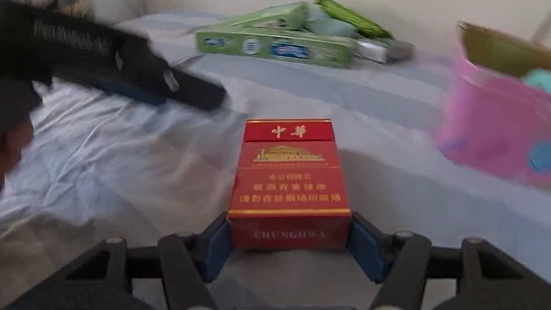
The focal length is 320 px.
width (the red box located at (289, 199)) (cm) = 4.6
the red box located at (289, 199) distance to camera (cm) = 12.3
